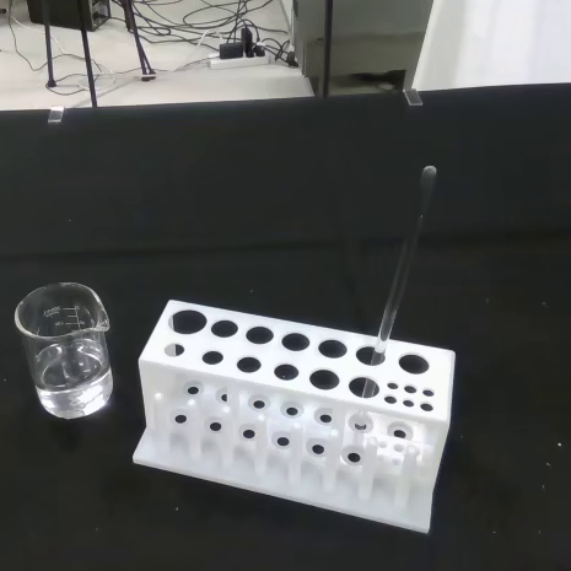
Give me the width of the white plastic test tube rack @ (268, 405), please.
Approximately 5.2 in.
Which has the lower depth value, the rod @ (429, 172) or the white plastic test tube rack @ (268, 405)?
The rod.
